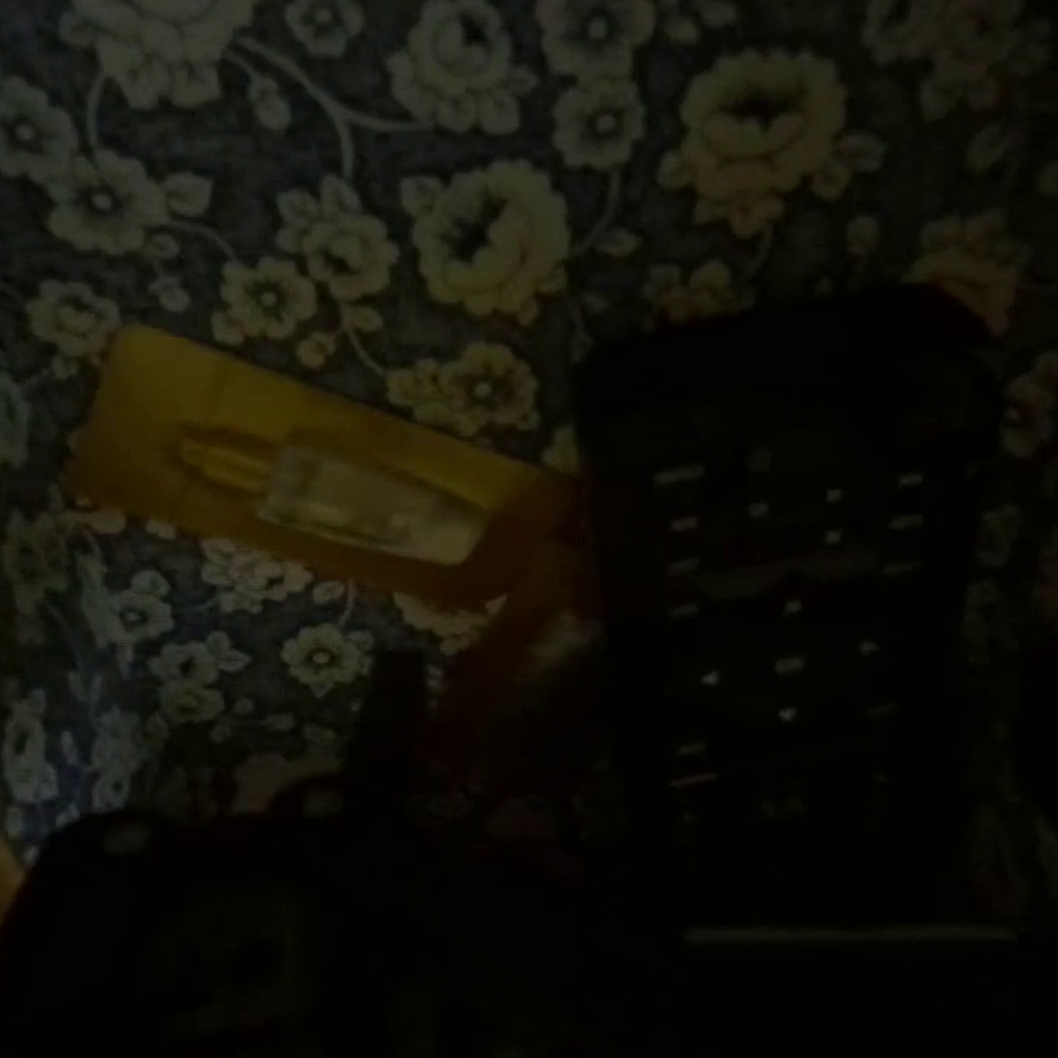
Judging from the image, the yellow card is about 0.069 meters long.
Seen from the camera, the remote control lies at a depth of 0.159 meters.
